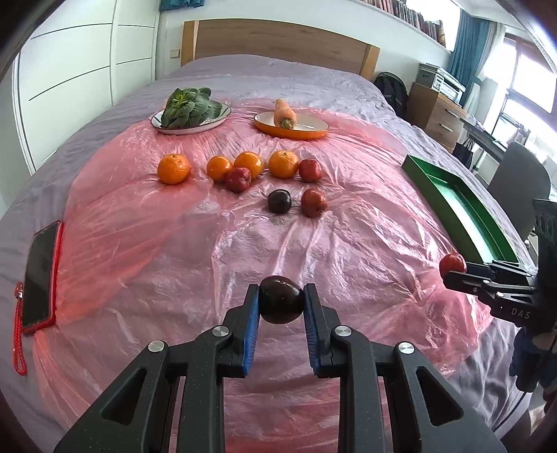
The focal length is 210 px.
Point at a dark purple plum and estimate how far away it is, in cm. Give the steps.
Pixel: (281, 299)
Opposite edges: (281, 276), (281, 324)
Span in the image = 324 - 276 = 48 px
True span ≈ 2.7 cm
Depth = focal length · true span / span in the image = 210 · 2.7 / 48 = 11.8 cm
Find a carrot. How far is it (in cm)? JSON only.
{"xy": [291, 124], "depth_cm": 39.0}
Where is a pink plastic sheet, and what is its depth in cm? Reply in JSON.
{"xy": [313, 244], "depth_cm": 21.2}
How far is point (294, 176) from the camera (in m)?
0.305
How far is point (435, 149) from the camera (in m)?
0.643
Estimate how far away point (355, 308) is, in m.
0.170
